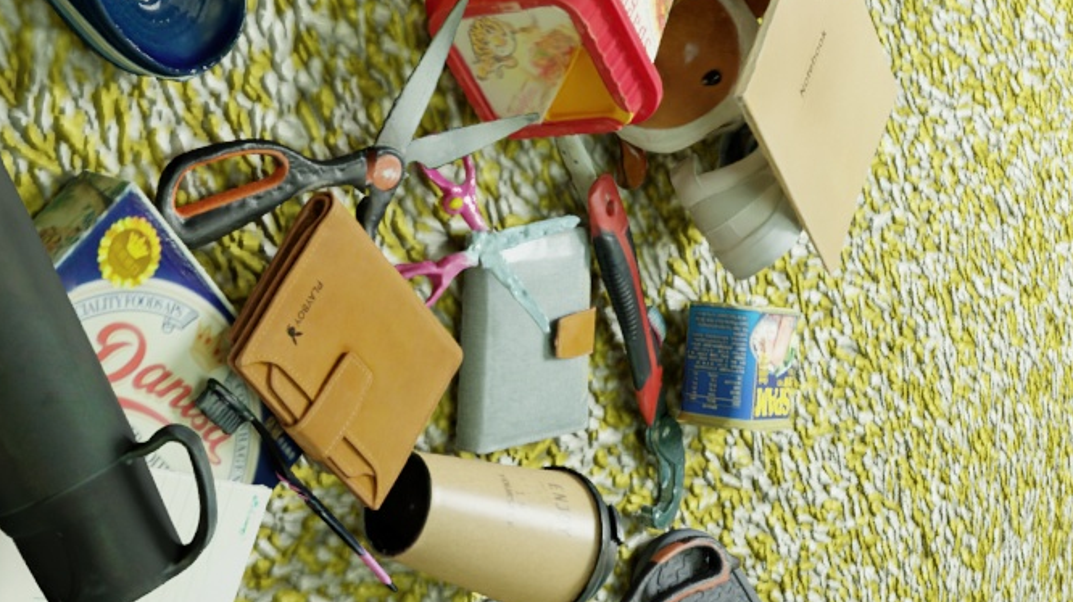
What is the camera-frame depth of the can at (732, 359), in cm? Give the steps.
Edges: (737, 306), (737, 427)
Actual size parallel to the image plane ≈ 8.3 cm
Size in the image = 427 − 306 = 121 px
Focal length ≈ 1480 px
Depth = focal length × actual size ÷ size in the image = 1480 × 8.3 ÷ 121 = 101.5 cm
